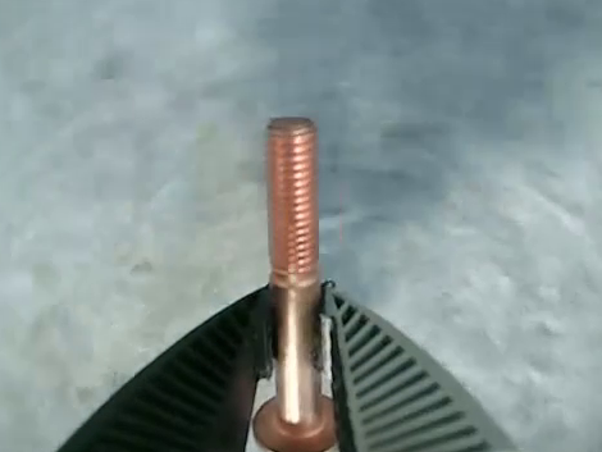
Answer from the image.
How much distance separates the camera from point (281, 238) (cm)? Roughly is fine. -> around 12 centimeters
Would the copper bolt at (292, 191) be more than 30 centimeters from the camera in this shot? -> no
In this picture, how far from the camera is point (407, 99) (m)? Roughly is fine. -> around 0.12 meters
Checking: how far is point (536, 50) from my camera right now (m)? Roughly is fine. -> around 0.11 meters
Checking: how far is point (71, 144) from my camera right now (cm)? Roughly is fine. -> around 13 centimeters
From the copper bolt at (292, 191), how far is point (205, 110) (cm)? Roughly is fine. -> around 3 centimeters
